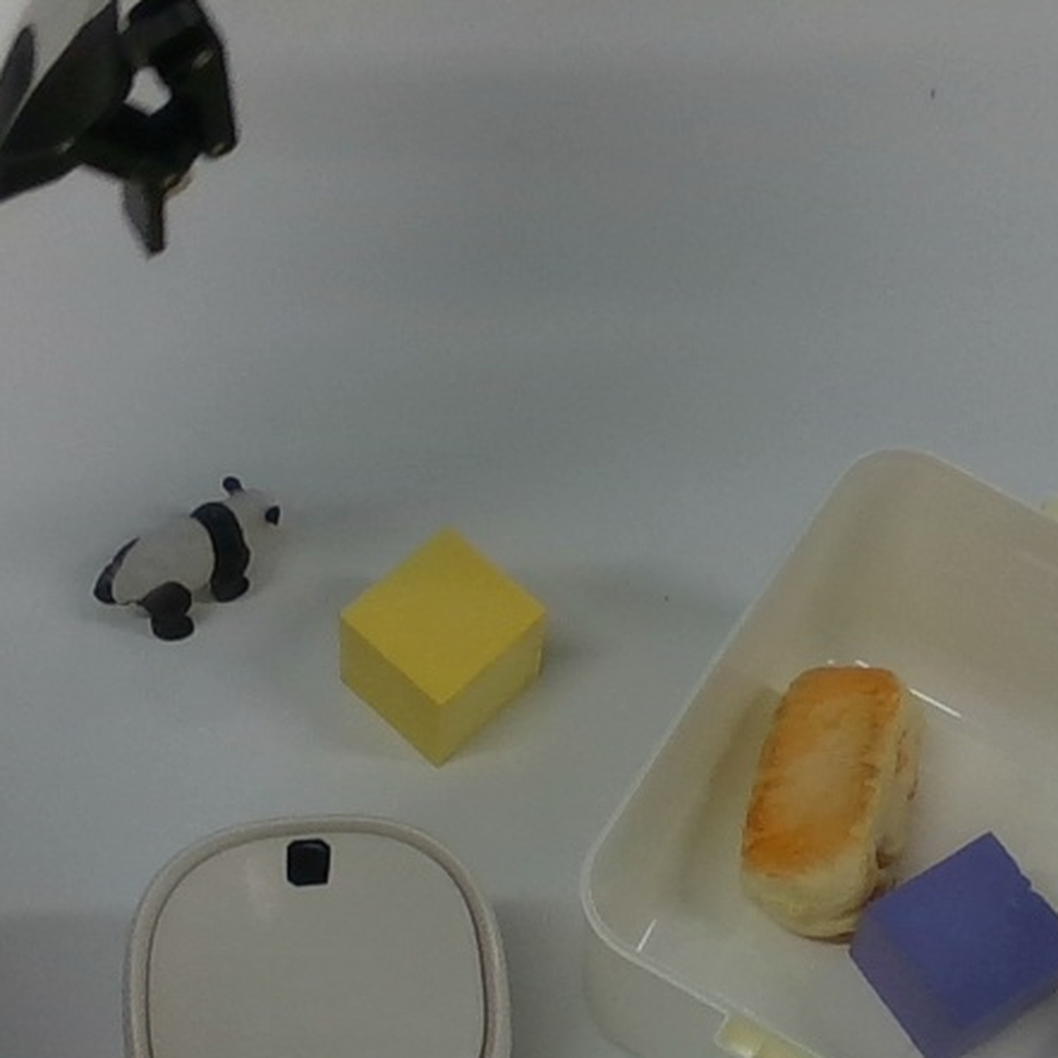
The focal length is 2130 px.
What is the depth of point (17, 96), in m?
0.548
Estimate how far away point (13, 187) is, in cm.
67.2
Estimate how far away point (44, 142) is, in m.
0.614
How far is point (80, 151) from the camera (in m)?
0.658
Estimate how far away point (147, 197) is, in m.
0.720
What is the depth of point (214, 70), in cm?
66.7
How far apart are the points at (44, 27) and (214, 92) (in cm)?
13.8
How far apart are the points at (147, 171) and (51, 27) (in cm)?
14.9
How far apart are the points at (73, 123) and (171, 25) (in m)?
0.063
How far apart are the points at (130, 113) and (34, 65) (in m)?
0.152
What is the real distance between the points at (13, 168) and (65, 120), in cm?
5.6
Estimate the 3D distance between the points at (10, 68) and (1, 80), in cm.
0.5
